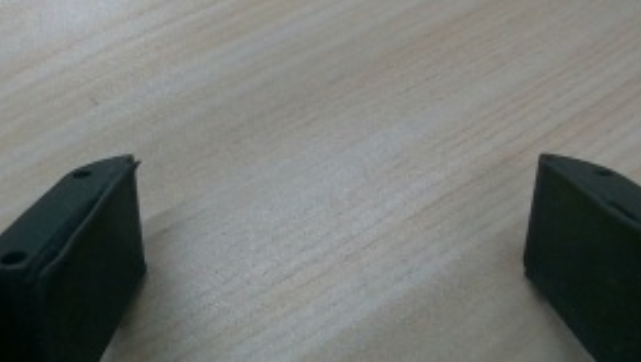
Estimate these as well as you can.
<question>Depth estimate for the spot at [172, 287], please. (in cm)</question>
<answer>About 10.5 centimeters.</answer>
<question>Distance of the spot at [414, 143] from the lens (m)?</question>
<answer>About 0.122 meters.</answer>
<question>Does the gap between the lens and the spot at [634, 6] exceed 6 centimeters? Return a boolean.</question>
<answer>True</answer>
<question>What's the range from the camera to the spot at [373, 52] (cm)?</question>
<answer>About 13.3 centimeters.</answer>
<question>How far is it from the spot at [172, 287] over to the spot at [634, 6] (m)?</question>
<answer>About 0.139 meters.</answer>
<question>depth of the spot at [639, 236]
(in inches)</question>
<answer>About 2.7 inches.</answer>
